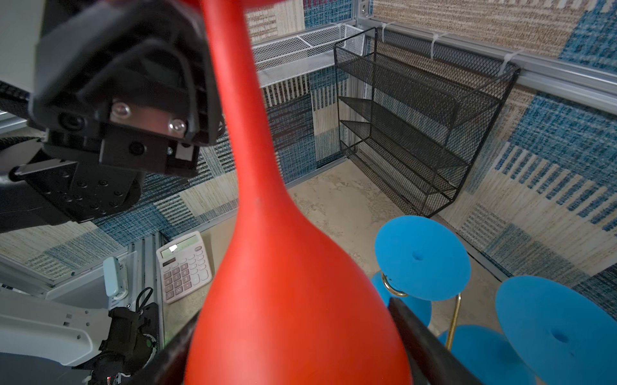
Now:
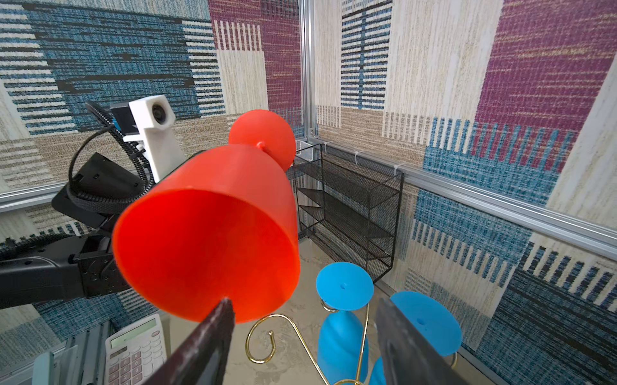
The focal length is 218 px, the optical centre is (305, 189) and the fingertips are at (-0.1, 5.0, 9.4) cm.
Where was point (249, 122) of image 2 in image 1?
out of view
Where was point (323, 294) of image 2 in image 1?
[387, 270]
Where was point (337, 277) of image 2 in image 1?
[409, 241]
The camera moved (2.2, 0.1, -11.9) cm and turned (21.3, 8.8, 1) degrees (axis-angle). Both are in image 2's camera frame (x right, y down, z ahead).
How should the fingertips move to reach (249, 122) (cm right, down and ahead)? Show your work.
Same point in image 1: out of view, so can't triangulate
Estimated depth ≈ 22.8 cm
Right of the camera ≈ -5.8 cm
Down from the camera ≈ -6.6 cm
Offset = (right, down, depth) − fingertips = (-5.8, -6.6, 22.8) − (-0.1, 5.0, 9.4) = (-5.7, -11.6, 13.4) cm
Between the fingers? no
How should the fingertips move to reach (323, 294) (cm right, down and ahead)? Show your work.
Same point in image 1: (387, 270)
Lens distortion: small
Without the rotation = (387, 270) rotated by (-21.3, -8.8, -1) degrees = (368, 373)
Shift in y = 373 − 294 = 79 px
Pixels from centre = 373 − 189 = 184 px
Depth = (focal length × move down − pixels from centre × move ahead) / shift = (218 × 0.1 − 184 × (-11.9)) / 79 = (21.8 − (-2189.6)) / 79 = 2211.4 / 79 = 28.0 cm
Right of the camera ≈ 2.3 cm
Down from the camera ≈ 12.7 cm
Offset = (right, down, depth) − fingertips = (2.3, 12.7, 28.0) − (-0.1, 5.0, 9.4) = (2.4, 7.7, 18.6) cm
Between the fingers? no
